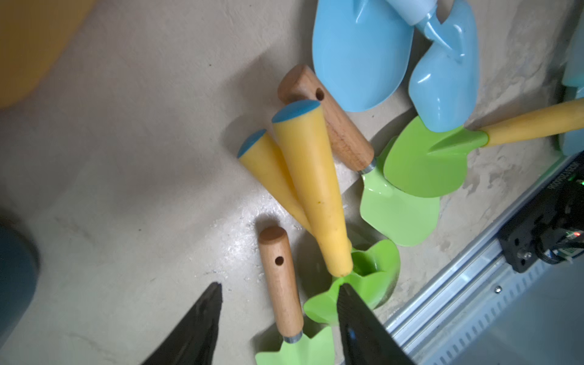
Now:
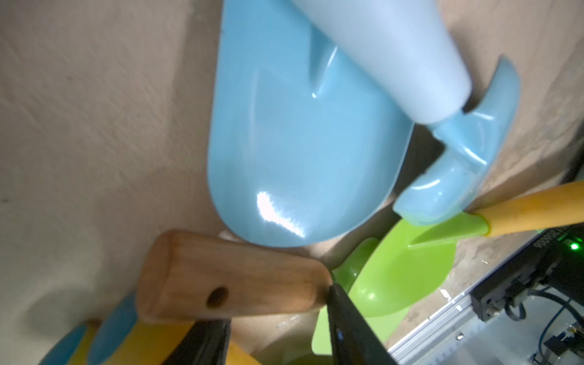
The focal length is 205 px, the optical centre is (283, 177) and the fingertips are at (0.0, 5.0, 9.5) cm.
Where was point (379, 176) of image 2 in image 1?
[392, 68]
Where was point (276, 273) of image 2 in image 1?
[342, 130]
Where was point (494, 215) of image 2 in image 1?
[491, 129]
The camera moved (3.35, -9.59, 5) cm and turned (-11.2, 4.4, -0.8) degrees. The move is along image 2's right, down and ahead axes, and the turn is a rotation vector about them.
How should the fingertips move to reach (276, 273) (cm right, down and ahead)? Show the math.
Same point in image 1: (342, 130)
Lens distortion: small
Corrected for the turn = (342, 130) rotated by (11.2, -4.4, 0.8) degrees = (330, 87)
Disparity in y = 87 - 273 = -186 px
Pixels from centre = 87 - 177 = -90 px
Depth = (focal length * move down - pixels from centre * move ahead) / disparity = (205 * (-9.59) - (-90) * 5) / (-186) = (-1965.95 - (-450)) / (-186) = -1515.95 / (-186) = 8.2 cm
Right of the camera ~ -0.3 cm
Down from the camera ~ 3.6 cm
Offset = (right, down, depth) - fingertips = (-0.3, 3.6, 8.2) - (0.0, 5.0, 9.5) = (-0.3, -1.4, -1.3) cm
If I closed now, would that point be between the fingertips? no
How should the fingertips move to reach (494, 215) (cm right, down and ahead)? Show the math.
Same point in image 1: (491, 129)
Lens distortion: small
Corrected for the turn = (491, 129) rotated by (11.2, -4.4, 0.8) degrees = (474, 92)
Disparity in y = 92 - 215 = -123 px
Pixels from centre = 92 - 177 = -85 px
Depth = (focal length * move down - pixels from centre * move ahead) / disparity = (205 * (-9.59) - (-85) * 5) / (-123) = (-1965.95 - (-425)) / (-123) = -1540.95 / (-123) = 12.5 cm
Right of the camera = (x - centre x) * depth / focal length = (494 - 283) * 12.5 / 205 = 12.9 cm
Down from the camera = (y - centre y) * depth / focal length = (215 - 177) * 12.5 / 205 = 2.3 cm
Offset = (right, down, depth) - fingertips = (12.9, 2.3, 12.5) - (0.0, 5.0, 9.5) = (12.9, -2.7, 3.0) cm
If I closed now, would that point be between the fingertips? no
